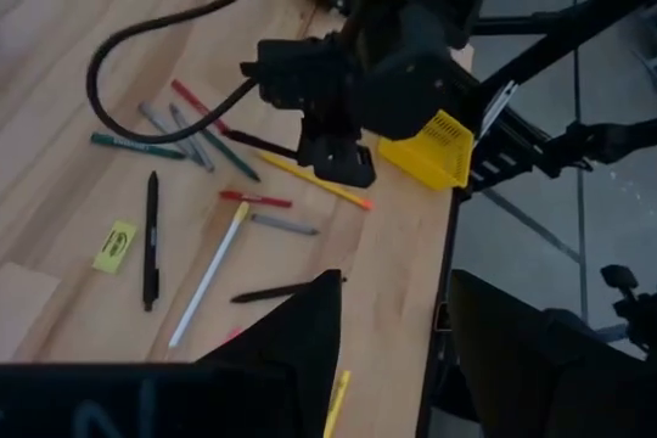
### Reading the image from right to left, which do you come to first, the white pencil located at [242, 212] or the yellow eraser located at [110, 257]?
The white pencil.

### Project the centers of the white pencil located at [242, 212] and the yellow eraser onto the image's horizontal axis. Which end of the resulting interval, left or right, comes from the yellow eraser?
Left.

